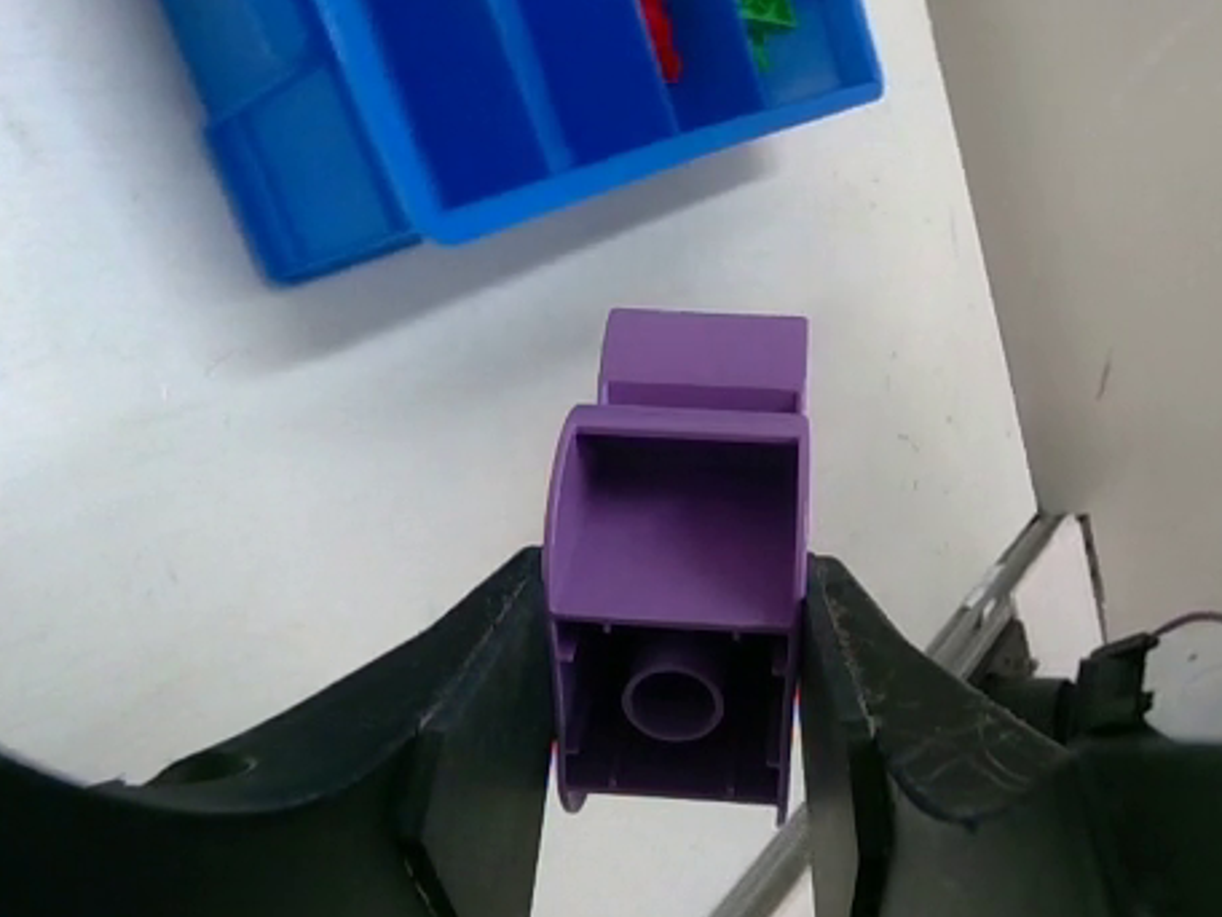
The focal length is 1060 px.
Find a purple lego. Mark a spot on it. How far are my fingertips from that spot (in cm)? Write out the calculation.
Where the fingertips would meet: at (678, 576), depth ≈ 14.9 cm
Purple lego: at (679, 473), depth ≈ 14.6 cm
Forward = object depth - fingertip depth = 14.6 - 14.9 = -0.3 cm
Right of the fingertips ≈ 0.0 cm
Down from the fingertips ≈ -1.5 cm
Distance = √(forward² + right² + down²) = √((-0.3)² + 0.0² + (-1.5)²) = 1.5 cm
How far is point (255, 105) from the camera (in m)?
0.313
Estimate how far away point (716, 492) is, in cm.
14.3
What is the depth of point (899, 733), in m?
0.083
